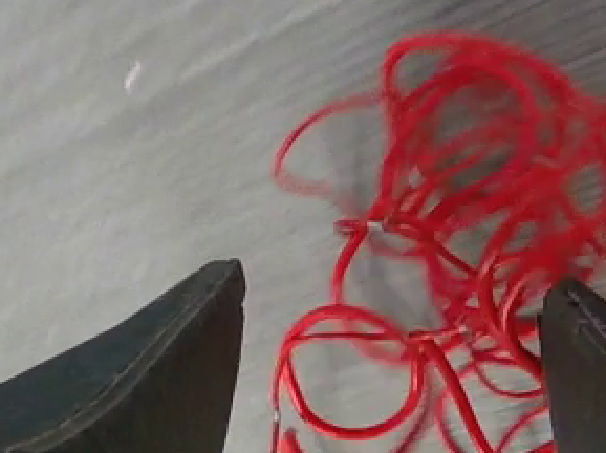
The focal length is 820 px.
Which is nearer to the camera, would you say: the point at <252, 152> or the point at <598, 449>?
The point at <598, 449>

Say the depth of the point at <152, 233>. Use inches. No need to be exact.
9 in

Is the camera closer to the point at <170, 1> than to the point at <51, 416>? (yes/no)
No

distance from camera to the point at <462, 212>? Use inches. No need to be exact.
7 in

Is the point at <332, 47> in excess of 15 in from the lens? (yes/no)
No

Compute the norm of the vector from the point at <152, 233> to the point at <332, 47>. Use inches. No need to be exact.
3 in

